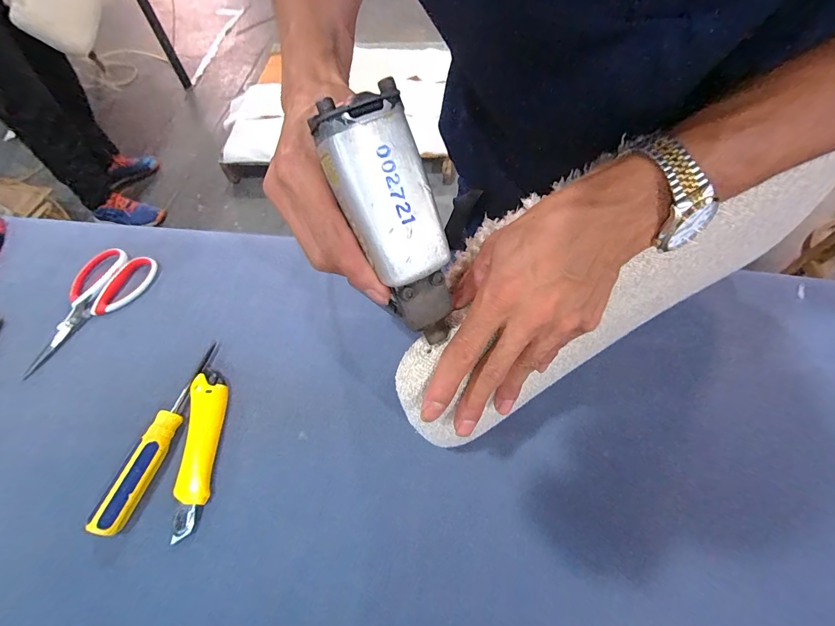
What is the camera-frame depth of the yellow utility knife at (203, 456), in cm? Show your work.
Edges: (213, 369), (184, 539)
Actual size across the line of sight ≈ 17.7 cm
Apparent size = √((213 - 184)² + (539 - 369)²) = 172 px
Focal length ≈ 380 px
Depth = focal length · actual size / apparent size = 380 · 17.7 / 172 = 39.1 cm
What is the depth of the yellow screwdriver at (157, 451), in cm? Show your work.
Edges: (217, 343), (92, 534)
Actual size across the line of sight ≈ 23.5 cm
Apparent size = √((217 - 92)² + (534 - 343)²) = 228 px
Depth = focal length · actual size / apparent size = 380 · 23.5 / 228 = 39.2 cm
